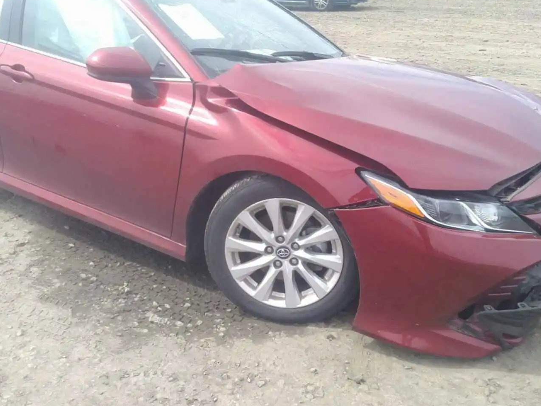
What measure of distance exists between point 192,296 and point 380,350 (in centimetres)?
95

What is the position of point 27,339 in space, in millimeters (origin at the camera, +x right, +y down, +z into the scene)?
(-1075, 602, 2666)

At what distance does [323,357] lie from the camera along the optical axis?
8.66ft

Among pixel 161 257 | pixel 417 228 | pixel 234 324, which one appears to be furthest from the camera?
pixel 161 257

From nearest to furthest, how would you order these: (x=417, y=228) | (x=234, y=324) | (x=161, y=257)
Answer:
(x=417, y=228), (x=234, y=324), (x=161, y=257)

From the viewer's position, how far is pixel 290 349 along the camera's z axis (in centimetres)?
269

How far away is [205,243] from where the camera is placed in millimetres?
2848

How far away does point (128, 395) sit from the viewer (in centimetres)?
238

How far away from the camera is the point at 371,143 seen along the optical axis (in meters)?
2.48

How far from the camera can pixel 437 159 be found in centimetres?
245

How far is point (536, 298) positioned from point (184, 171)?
5.06 ft

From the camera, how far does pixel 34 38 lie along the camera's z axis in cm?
322

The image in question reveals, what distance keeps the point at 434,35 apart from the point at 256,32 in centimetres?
977

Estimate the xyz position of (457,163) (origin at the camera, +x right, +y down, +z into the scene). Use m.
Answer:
(0.73, -0.16, 2.45)

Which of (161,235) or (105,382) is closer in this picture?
(105,382)

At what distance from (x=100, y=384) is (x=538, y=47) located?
10616mm

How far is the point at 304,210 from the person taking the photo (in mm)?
2613

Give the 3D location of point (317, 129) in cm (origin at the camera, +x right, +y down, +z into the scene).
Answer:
(19, -30, 253)

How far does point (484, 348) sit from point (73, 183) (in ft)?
6.84

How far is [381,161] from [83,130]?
59.0 inches

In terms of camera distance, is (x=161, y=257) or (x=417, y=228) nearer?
(x=417, y=228)

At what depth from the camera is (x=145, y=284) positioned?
10.3 feet

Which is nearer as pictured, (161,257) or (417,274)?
(417,274)
